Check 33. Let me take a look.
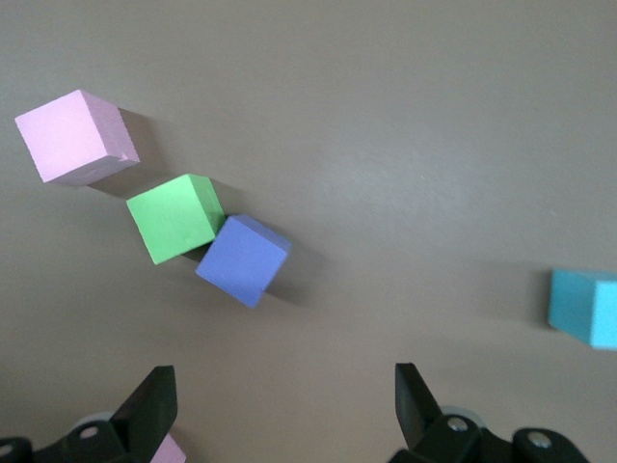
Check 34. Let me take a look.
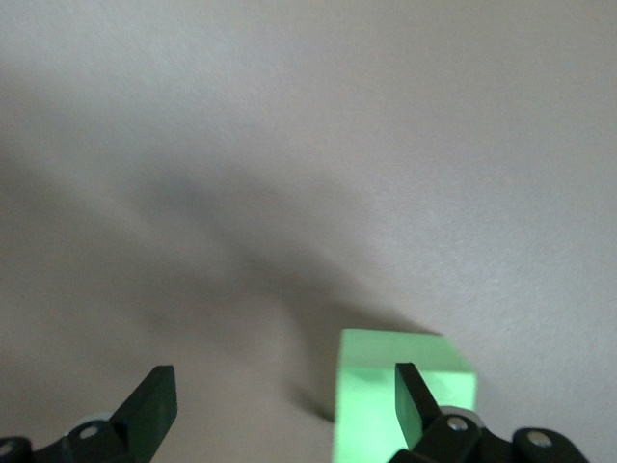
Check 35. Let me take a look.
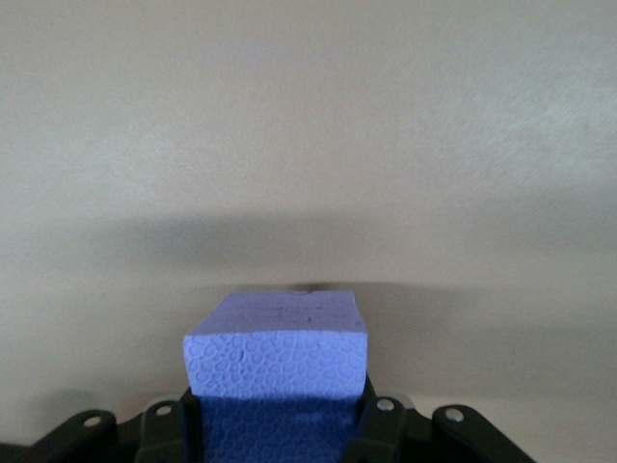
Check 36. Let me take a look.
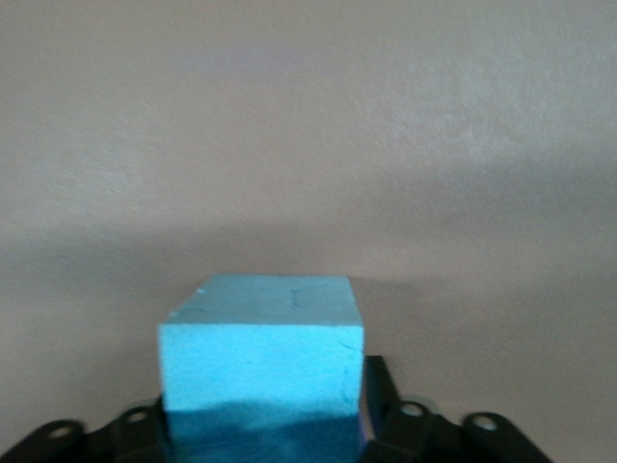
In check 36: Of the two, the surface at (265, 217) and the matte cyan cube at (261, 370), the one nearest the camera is the matte cyan cube at (261, 370).
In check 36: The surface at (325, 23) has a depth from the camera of 15.3 cm.
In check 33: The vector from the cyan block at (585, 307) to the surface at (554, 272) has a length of 5.0 cm.
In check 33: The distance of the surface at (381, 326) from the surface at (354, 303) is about 3.7 cm.
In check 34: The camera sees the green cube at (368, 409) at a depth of 16.2 cm.
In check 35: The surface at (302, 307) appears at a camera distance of 14.2 cm.
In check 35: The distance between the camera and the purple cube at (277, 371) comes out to 11.7 cm.
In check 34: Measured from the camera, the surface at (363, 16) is 21.3 cm away.
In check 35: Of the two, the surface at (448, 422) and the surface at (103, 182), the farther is the surface at (103, 182).
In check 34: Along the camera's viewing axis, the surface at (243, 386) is 22.7 cm out.
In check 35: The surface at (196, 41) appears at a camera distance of 19.9 cm.
